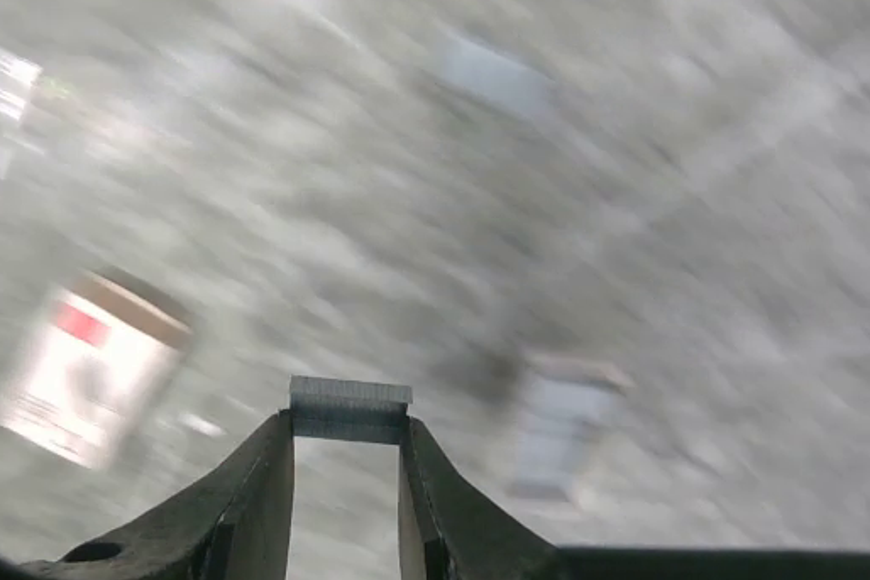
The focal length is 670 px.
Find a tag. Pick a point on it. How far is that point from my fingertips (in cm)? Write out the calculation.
Where the fingertips would meet: at (343, 432), depth ≈ 14.9 cm
Tag: at (85, 371), depth ≈ 18.8 cm
Ahead = object depth − fingertip depth = 18.8 − 14.9 = 3.9 cm
Right of the fingertips ≈ -7.4 cm
Down from the fingertips ≈ -1.2 cm
Distance = √(ahead² + right² + down²) = √(3.9² + (-7.4)² + (-1.2)²) = 8.5 cm
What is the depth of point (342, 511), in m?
0.235
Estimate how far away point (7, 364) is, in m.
0.204
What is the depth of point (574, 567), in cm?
3.3
